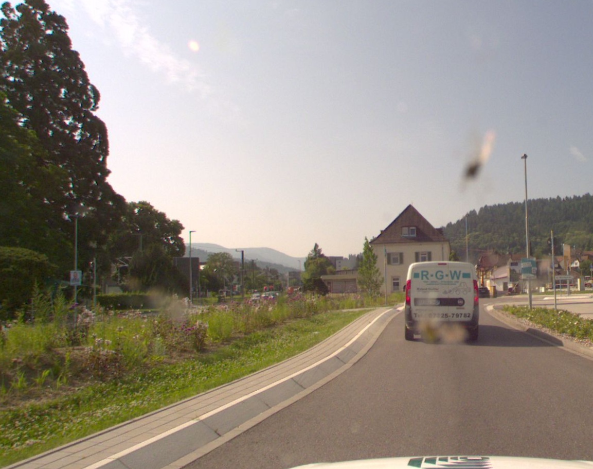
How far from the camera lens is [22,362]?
826cm

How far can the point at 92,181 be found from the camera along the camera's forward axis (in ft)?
170

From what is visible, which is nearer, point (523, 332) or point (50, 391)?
point (50, 391)

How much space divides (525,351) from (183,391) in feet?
19.6

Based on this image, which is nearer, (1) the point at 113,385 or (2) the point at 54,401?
(2) the point at 54,401

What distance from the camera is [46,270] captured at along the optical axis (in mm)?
12195

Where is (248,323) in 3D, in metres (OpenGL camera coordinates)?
(-1.09, -2.34, -13.91)

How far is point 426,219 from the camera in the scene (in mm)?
74201

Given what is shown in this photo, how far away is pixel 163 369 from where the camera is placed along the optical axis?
8715mm

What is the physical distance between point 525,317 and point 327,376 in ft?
33.6

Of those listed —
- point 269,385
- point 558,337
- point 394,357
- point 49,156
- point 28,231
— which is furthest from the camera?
point 49,156

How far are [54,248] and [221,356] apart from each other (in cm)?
3309

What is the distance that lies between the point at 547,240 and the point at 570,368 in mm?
12228

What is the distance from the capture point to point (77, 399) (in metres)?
7.17

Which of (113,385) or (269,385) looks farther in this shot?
(113,385)

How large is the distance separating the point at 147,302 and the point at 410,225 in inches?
1402

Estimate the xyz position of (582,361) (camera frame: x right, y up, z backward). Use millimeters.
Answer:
(4768, -2106, -7361)

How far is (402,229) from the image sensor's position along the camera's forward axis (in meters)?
73.7

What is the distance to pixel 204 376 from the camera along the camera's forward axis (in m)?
7.43

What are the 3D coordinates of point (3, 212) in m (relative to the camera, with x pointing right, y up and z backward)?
(-17.67, 1.19, -38.99)

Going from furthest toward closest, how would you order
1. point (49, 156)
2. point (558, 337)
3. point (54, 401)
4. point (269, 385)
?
point (49, 156)
point (558, 337)
point (54, 401)
point (269, 385)

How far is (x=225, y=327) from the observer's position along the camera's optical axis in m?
12.3

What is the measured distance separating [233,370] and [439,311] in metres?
4.54
